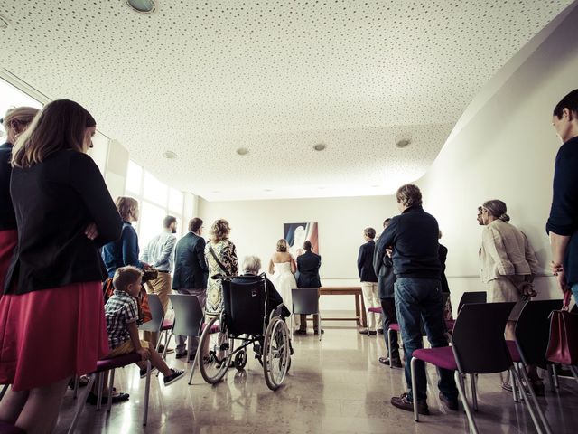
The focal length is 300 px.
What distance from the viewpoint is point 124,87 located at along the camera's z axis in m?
3.09

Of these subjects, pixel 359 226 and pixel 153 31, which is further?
pixel 359 226

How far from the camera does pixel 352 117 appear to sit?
383cm

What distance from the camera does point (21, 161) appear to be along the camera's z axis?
39.2 inches

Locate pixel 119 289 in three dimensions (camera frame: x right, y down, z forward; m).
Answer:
(-1.10, 0.47, 1.98)

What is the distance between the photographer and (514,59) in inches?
124

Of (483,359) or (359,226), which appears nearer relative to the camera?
(483,359)

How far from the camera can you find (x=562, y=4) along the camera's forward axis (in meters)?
2.15

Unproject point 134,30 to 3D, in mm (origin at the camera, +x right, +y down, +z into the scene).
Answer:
(-1188, -1431, 2334)

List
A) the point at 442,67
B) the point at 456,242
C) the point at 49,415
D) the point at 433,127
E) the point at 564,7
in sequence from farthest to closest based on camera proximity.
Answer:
the point at 456,242
the point at 433,127
the point at 442,67
the point at 564,7
the point at 49,415

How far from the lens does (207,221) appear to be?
27.6 ft

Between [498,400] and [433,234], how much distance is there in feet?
4.29

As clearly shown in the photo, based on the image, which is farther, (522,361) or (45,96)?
(45,96)

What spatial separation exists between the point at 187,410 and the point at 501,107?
14.3 ft

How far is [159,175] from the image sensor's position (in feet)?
19.4

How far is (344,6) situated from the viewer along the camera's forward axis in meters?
2.15

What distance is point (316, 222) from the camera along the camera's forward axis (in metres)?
8.05

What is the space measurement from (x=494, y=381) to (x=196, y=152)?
4634 millimetres

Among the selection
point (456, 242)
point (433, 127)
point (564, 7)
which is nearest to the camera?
point (564, 7)

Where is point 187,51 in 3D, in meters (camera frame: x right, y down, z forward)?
(-0.86, -1.40, 2.57)

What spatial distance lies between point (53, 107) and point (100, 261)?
55 centimetres

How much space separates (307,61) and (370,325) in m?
3.76

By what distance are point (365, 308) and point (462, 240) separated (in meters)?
1.90
